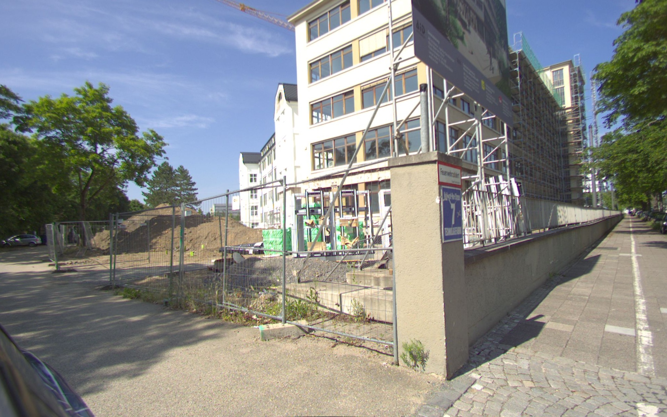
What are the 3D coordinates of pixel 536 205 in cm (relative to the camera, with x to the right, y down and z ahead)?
(438, -4, 728)

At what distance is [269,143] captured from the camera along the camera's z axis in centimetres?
7478

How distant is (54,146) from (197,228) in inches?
437

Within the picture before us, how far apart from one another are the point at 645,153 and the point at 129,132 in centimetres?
3307

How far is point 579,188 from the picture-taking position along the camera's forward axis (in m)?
66.4

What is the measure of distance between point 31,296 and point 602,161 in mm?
28485

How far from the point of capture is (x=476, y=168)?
104ft

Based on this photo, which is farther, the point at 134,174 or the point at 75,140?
the point at 134,174

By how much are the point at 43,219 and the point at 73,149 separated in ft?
111

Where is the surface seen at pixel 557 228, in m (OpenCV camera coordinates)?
(6.08, 0.54, 9.21)

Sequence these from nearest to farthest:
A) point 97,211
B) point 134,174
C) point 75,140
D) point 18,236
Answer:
point 75,140 < point 134,174 < point 18,236 < point 97,211

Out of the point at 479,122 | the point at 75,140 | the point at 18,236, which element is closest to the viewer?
the point at 479,122

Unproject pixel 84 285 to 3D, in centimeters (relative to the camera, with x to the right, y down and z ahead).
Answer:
(-755, 233, 1071)

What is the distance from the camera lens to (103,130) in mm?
23251

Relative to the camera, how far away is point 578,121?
213ft

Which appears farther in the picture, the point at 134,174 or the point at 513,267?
the point at 134,174

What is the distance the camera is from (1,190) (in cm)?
2897

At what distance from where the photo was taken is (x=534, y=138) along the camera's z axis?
158 ft

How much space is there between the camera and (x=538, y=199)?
742 cm

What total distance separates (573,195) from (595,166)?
162 feet

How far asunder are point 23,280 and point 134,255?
9443 mm

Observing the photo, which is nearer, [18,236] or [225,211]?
[225,211]

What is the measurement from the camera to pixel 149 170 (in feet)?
77.9
